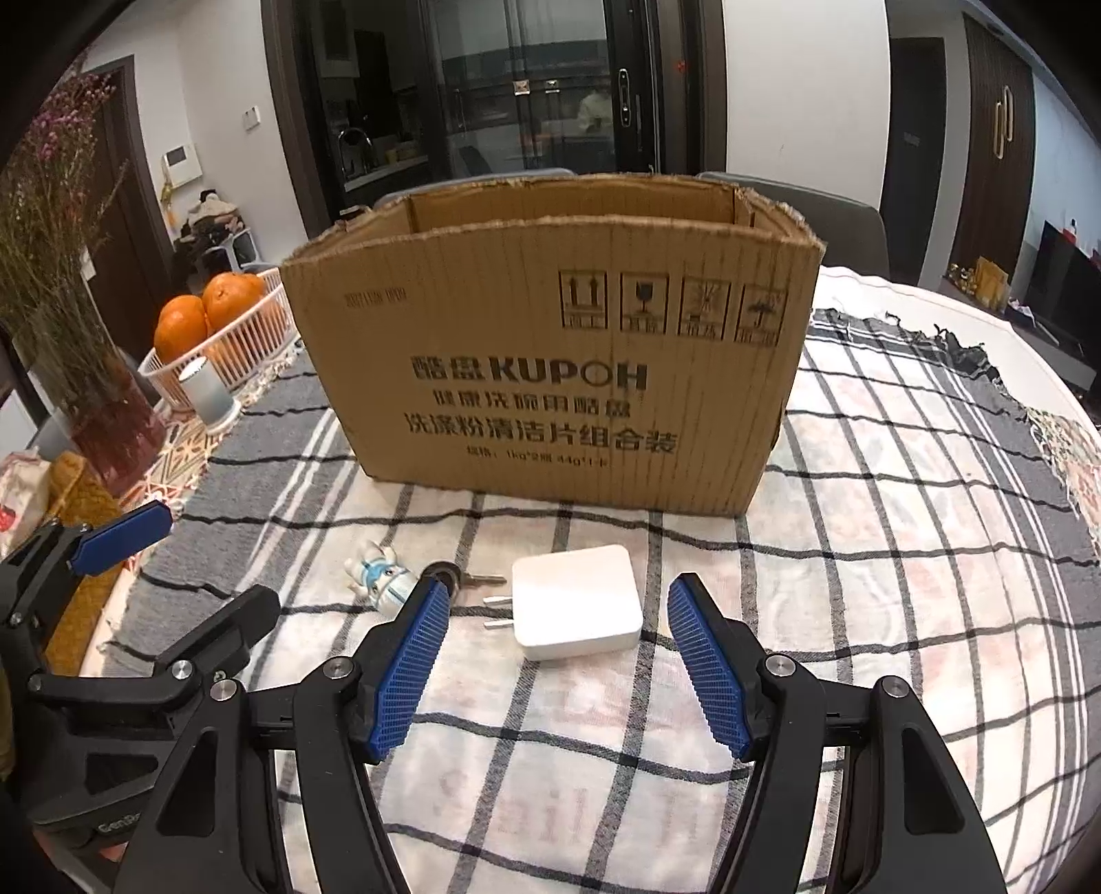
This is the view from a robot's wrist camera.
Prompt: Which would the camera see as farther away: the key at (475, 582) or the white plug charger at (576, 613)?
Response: the key

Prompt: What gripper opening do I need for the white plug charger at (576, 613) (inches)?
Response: 2.2 inches

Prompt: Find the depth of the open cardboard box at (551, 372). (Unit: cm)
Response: 17.1 centimetres

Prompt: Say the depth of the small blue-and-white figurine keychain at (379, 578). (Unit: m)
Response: 0.187 metres

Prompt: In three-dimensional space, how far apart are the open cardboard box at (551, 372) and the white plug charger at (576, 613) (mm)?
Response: 101 millimetres

